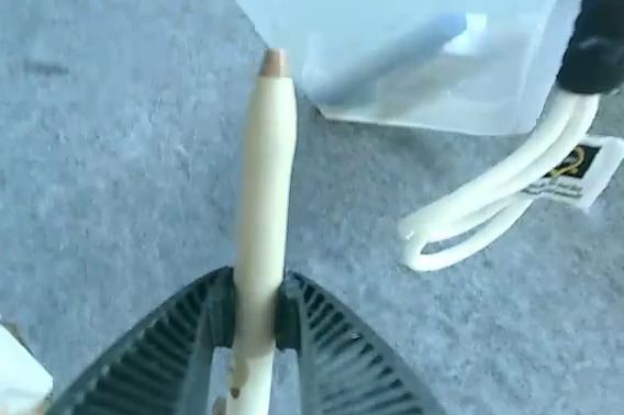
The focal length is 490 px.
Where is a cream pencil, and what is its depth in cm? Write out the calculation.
Pixel: (264, 178)
Opposite edges: (239, 249), (284, 254)
Size in pixels = √((284 − 239)² + (254 − 249)²) = 45 px
True size ≈ 1.1 cm
Depth = focal length × true size / size in pixels = 490 × 1.1 / 45 = 12.0 cm
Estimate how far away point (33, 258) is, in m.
0.27
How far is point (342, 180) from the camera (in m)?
0.30
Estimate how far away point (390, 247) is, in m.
0.28
